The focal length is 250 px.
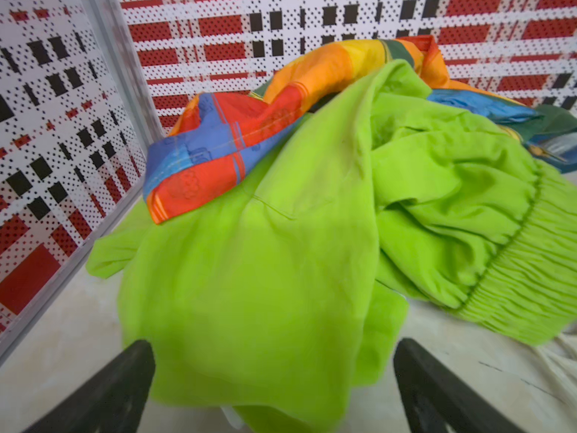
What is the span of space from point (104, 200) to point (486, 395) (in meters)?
0.49

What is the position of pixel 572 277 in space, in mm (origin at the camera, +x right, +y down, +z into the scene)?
(143, 29, 137)

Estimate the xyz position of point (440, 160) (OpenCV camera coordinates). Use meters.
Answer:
(0.088, -0.031, 0.152)

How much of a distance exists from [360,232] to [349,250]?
0.034 ft

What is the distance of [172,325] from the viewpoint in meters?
0.15

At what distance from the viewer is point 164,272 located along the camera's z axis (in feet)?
0.51

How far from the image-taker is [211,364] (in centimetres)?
13.7

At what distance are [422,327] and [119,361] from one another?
0.686 ft

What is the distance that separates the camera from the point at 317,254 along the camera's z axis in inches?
5.55

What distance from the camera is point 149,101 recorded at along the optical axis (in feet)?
1.45

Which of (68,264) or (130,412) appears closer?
(130,412)

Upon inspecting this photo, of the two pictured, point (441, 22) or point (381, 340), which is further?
point (441, 22)

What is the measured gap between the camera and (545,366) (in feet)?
0.61

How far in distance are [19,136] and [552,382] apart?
520mm

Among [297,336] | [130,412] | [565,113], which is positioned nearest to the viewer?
[130,412]

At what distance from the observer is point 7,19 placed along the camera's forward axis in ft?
0.81

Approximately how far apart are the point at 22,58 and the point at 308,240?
377 mm

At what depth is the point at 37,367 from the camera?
189 millimetres

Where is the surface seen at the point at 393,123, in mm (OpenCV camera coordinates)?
(63, -52, 155)

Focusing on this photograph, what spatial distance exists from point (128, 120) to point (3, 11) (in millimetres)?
195

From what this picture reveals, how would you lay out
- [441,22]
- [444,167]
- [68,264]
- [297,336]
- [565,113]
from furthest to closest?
[441,22], [68,264], [565,113], [444,167], [297,336]

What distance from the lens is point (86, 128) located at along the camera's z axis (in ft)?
1.14
